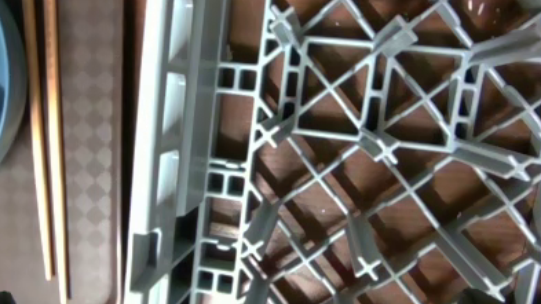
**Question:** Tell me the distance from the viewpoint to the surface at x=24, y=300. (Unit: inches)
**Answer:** 13.0 in

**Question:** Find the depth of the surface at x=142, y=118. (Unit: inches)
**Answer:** 7.9 in

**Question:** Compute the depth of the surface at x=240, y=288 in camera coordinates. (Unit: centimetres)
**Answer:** 29.7 cm

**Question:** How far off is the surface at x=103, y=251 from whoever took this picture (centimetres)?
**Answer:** 31.6 cm

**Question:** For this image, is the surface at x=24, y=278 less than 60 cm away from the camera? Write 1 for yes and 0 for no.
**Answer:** 1

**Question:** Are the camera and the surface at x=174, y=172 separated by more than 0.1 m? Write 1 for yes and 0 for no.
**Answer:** 1

